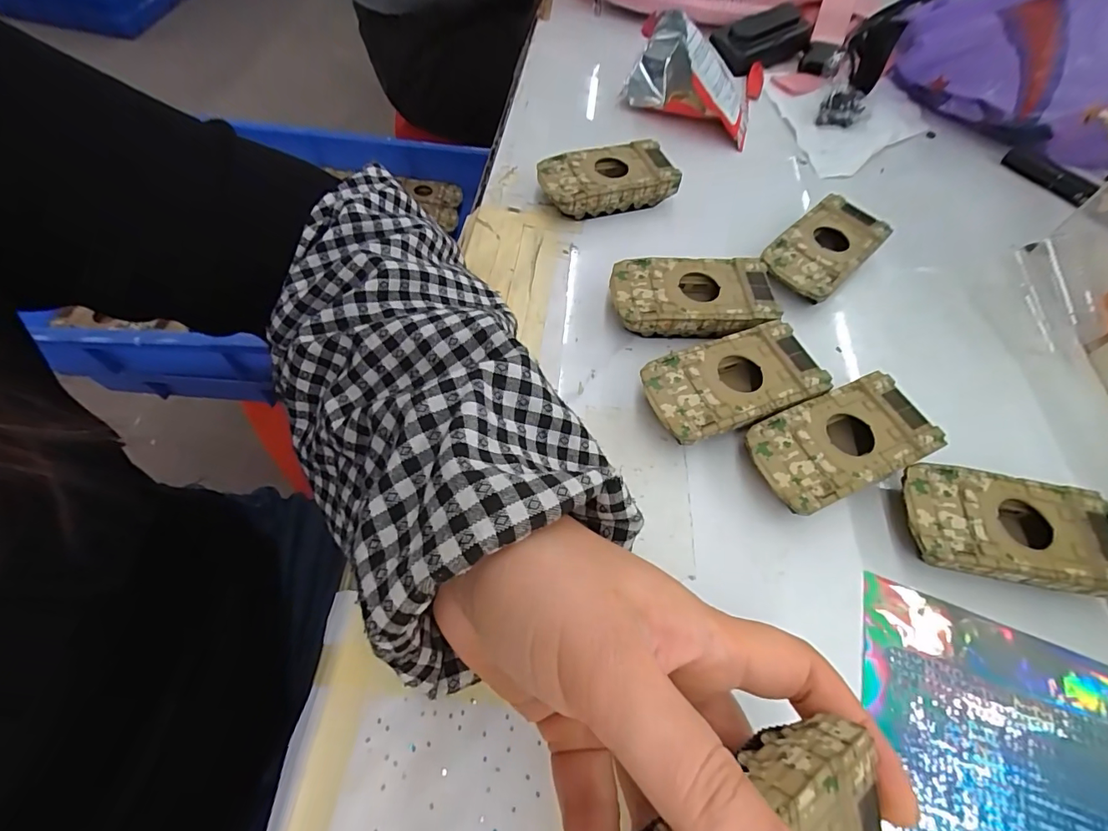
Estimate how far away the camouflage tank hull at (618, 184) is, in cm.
34.9
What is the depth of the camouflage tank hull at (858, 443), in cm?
25.3
